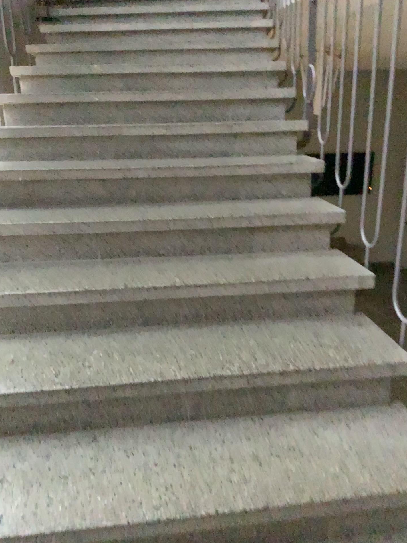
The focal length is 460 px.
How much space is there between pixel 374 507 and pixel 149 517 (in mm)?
518

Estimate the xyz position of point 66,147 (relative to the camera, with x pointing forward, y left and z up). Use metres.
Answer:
(2.22, 0.67, 0.61)

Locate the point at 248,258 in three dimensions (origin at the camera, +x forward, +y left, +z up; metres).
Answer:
(1.72, -0.17, 0.05)

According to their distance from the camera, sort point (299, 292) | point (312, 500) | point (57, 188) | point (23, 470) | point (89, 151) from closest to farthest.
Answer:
point (312, 500) < point (23, 470) < point (299, 292) < point (57, 188) < point (89, 151)

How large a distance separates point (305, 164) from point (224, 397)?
116 cm

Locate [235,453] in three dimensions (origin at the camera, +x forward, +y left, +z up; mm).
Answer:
(1192, -82, -472)

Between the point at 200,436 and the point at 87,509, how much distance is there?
354 millimetres

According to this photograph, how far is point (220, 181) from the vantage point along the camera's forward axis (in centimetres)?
198

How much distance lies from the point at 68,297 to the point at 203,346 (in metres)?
0.46

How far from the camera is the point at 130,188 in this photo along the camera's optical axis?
1.97 m

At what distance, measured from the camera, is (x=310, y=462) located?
3.81 ft

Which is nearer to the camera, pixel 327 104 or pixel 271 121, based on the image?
pixel 327 104

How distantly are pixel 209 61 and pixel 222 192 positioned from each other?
1335 mm

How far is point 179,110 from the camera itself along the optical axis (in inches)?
95.6

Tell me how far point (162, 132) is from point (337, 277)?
3.76 ft

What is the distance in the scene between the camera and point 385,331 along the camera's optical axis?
4.93 ft

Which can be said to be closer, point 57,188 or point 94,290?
point 94,290

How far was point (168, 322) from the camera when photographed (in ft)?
5.09

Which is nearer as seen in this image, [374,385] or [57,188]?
[374,385]

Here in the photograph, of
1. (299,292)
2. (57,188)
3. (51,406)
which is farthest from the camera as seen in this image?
(57,188)

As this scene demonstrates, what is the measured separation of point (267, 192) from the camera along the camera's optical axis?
2.01m

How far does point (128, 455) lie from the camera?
1.19 meters

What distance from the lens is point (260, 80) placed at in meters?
2.71
